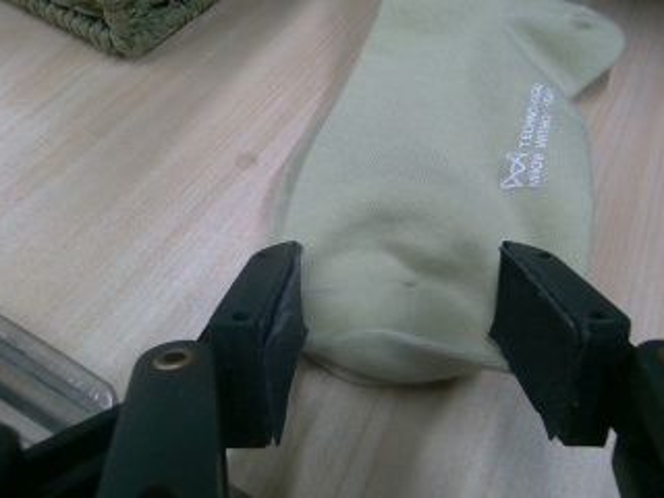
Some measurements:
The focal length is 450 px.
### Check whether the distance from the camera to the spot at pixel 397,181 exceeds 7.6 centimetres.
Yes.

### Need the closer of the spot at pixel 260,274 and the spot at pixel 482,156 to the camera.
Pretty sure it's the spot at pixel 260,274.

### Depth to the spot at pixel 445,428, please. (Unit: cm) A rough figure will do.
10 centimetres from the camera.

